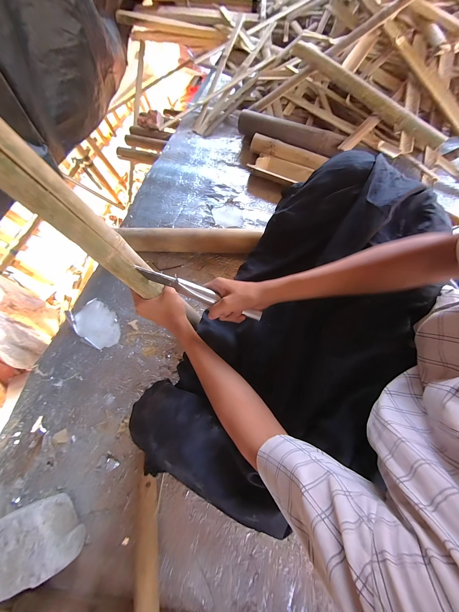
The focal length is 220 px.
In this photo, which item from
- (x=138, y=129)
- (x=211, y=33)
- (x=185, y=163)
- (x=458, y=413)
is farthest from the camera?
(x=211, y=33)

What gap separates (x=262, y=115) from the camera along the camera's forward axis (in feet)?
2.455

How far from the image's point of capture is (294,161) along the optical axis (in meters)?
0.723

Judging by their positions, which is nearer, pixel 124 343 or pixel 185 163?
pixel 124 343

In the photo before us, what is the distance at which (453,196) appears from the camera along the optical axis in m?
0.670

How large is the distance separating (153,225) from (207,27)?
1049 millimetres

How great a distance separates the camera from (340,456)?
328 mm

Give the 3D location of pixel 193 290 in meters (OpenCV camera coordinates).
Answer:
(-0.068, -0.029, 0.420)

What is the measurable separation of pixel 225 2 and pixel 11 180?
1.459 meters

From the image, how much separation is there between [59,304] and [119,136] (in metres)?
1.043

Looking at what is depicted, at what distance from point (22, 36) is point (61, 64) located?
0.345 ft

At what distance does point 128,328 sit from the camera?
2.013ft

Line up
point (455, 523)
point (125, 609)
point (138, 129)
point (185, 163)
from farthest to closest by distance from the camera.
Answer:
point (138, 129), point (185, 163), point (125, 609), point (455, 523)

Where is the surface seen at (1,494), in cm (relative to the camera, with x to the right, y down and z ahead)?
(-50.4, 41.8, 48.6)

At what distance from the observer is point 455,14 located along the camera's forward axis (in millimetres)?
595

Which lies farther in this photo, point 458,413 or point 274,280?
point 274,280

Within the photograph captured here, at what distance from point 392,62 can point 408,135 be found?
11.10 inches

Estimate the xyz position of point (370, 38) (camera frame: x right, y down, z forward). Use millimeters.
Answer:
(416, -787, 647)

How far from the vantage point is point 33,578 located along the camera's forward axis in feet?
1.227

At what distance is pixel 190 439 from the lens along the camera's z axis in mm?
372

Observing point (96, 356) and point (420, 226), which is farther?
point (96, 356)

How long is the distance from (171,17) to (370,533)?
177.3 centimetres

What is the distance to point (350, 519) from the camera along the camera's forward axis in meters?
0.180
